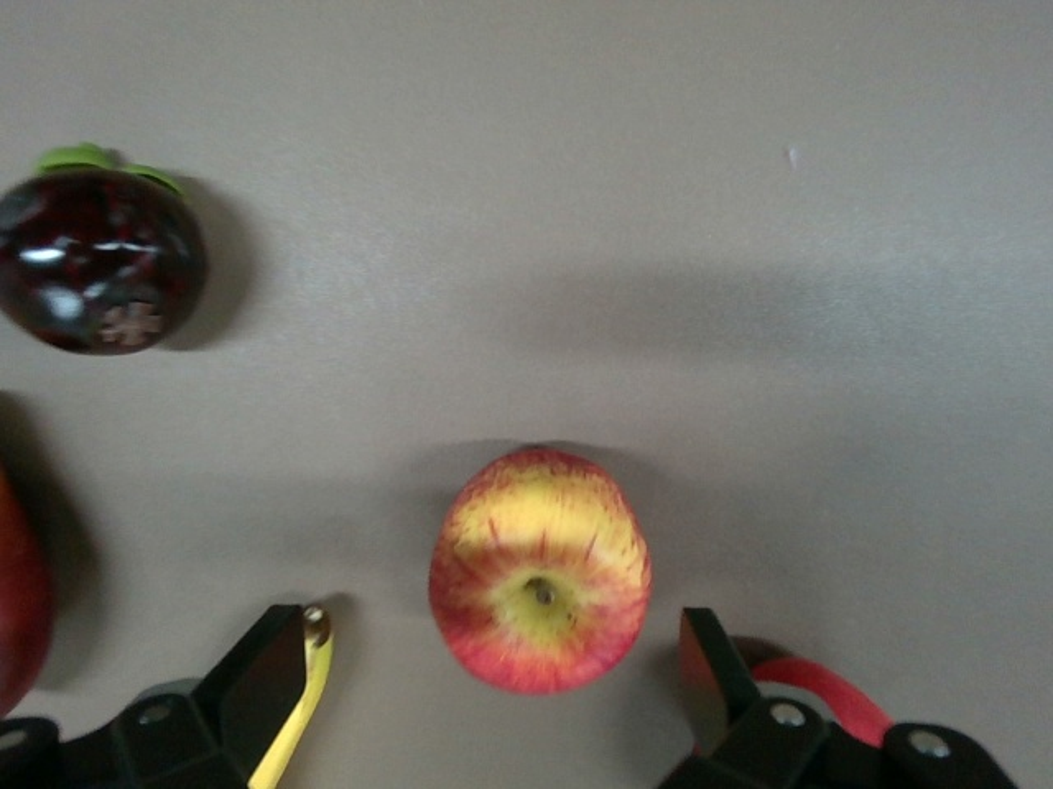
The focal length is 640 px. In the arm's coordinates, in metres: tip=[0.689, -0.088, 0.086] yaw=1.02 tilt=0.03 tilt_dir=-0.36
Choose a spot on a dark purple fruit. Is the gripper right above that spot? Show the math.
Dark purple fruit: pixel (97, 262)
Going straight down, the gripper lands at: (496, 605)
Gap right in the picture ≈ -0.114 m
Gap up in the picture ≈ 0.102 m
Picture right, in the arm's axes = (cos(yaw), sin(yaw)) = (cos(1.02), sin(1.02)) = (0.523, 0.852)
Picture up, in the arm's axes = (-sin(yaw), cos(yaw)) = (-0.852, 0.523)
Move = gap right * picture right + gap up * picture up = -0.114 * (0.523, 0.852) + 0.102 * (-0.852, 0.523) = (-0.147, -0.044) m
New position = tip + move = (0.689, -0.088) + (-0.147, -0.044) = (0.542, -0.132) m
Distance to move = sqrt((-0.147)^2 + (-0.044)^2) = 0.153 m
Lined up (within 0.02 m)? 0.153 >= 0.02, so no
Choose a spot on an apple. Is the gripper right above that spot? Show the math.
Apple: pixel (542, 567)
Going straight down, the gripper lands at: (496, 605)
Gap right in the picture ≈ 0.013 m
Gap up in the picture ≈ 0.011 m
Picture right, in the arm's axes = (cos(yaw), sin(yaw)) = (cos(1.02), sin(1.02)) = (0.523, 0.852)
Picture up, in the arm's axes = (-sin(yaw), cos(yaw)) = (-0.852, 0.523)
Move = gap right * picture right + gap up * picture up = 0.013 * (0.523, 0.852) + 0.011 * (-0.852, 0.523) = (-0.003, 0.017) m
New position = tip + move = (0.689, -0.088) + (-0.003, 0.017) = (0.686, -0.071) m
Distance to move = sqrt((-0.003)^2 + 0.017^2) = 0.017 m
Lined up (within 0.02 m)? 0.017 < 0.02, so yes
